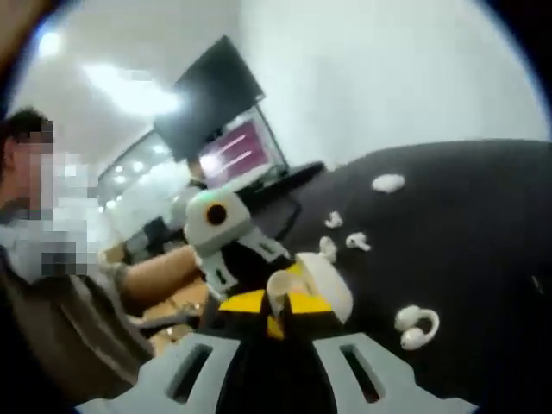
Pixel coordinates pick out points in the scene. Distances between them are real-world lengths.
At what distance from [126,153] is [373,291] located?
3.600 meters

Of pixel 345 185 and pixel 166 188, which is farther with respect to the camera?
pixel 166 188

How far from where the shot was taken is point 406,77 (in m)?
0.349

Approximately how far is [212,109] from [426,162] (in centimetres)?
80.0

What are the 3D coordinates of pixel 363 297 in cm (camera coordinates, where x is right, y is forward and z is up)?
(6.8, 11.9, -7.0)

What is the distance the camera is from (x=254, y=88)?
1.904 ft

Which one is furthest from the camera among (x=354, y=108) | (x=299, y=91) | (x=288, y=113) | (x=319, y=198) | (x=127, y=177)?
(x=127, y=177)

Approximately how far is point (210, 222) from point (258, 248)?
0.059m

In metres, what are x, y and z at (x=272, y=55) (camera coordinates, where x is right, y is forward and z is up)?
(-0.035, 1.064, 1.189)

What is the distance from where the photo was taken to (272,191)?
1302mm

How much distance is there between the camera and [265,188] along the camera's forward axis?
4.220ft

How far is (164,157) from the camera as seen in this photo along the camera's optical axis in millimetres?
2495

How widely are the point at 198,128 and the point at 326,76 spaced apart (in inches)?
27.22

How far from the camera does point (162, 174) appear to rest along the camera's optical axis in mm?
2530

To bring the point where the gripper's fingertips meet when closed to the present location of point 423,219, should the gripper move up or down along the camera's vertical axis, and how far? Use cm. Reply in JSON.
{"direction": "up", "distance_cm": 4.3}

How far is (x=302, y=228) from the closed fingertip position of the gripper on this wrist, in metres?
0.192

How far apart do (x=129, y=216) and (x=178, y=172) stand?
125.7 centimetres

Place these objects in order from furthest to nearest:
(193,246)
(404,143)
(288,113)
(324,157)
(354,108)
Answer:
(288,113) > (324,157) > (354,108) > (404,143) > (193,246)

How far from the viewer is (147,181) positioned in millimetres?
2488

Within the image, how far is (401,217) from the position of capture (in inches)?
7.37

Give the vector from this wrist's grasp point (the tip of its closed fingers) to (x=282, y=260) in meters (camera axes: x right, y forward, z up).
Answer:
(-0.005, 0.050, 0.003)

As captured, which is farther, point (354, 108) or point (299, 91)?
point (299, 91)

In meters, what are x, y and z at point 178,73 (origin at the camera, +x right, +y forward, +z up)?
(-1.240, 1.613, 1.709)

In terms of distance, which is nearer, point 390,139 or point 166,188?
point 390,139

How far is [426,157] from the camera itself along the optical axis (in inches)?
12.54

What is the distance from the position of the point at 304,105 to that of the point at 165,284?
51.59 inches

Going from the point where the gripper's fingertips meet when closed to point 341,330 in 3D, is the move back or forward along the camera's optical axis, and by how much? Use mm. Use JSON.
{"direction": "back", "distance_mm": 66}
